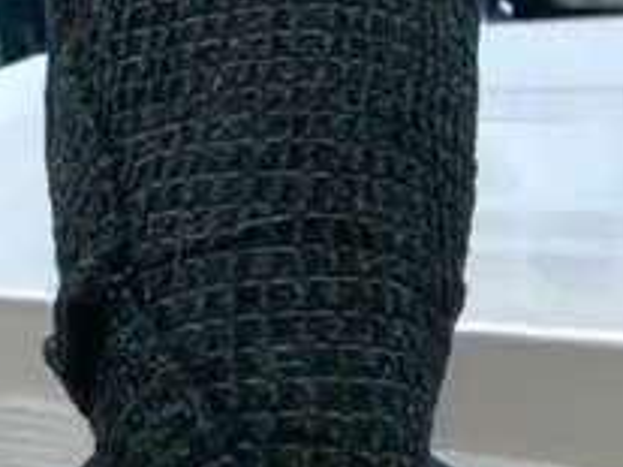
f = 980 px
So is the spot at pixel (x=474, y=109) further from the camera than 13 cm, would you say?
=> No
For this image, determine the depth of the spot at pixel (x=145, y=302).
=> Approx. 8.1 cm
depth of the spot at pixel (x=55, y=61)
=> Approx. 8.9 cm
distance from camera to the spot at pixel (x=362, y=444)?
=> Approx. 7.9 cm
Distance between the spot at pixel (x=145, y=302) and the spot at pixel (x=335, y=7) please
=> Approx. 2.9 cm
